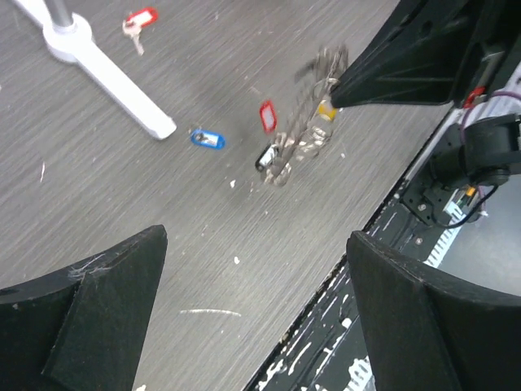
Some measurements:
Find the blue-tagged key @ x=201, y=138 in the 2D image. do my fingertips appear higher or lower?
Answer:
lower
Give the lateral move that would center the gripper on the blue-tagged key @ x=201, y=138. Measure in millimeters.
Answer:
left 82
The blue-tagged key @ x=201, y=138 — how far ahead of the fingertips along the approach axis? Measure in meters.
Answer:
0.268
